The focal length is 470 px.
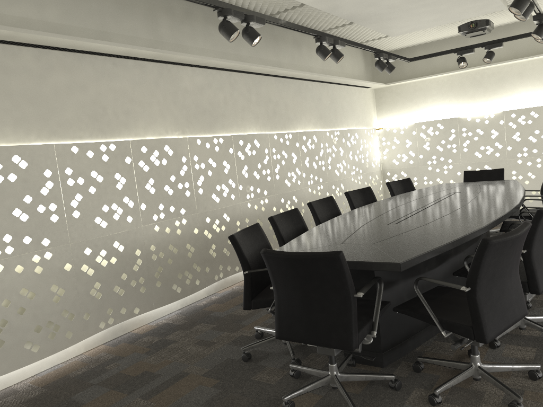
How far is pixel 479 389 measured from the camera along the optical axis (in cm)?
217

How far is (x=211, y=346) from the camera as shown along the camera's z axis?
3.04 metres

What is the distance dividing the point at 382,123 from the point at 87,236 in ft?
17.8

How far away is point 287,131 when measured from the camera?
534 cm

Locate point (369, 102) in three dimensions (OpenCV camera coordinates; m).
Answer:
(1.52, -1.57, 7.27)

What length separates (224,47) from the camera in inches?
177

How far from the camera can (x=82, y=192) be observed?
315 cm

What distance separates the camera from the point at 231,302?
12.9 feet

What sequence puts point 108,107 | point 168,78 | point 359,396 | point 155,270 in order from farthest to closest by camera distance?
point 168,78, point 155,270, point 108,107, point 359,396

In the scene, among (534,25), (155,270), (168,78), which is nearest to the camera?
(155,270)

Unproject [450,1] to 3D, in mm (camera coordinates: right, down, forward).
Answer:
(1326, -1495, 3484)

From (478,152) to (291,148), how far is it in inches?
115

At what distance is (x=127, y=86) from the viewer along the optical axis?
356cm

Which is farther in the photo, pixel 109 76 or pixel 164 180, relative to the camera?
pixel 164 180

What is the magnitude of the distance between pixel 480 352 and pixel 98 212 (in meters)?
2.54

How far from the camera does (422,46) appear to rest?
22.7 ft

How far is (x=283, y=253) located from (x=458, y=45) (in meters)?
5.78

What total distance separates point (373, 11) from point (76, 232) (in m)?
2.64

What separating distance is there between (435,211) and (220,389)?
1.91m

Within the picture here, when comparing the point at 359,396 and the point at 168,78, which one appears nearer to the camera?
the point at 359,396

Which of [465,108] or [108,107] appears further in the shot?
[465,108]

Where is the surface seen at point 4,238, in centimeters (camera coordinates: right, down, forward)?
(-159, 21, 280)

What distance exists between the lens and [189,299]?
401 centimetres
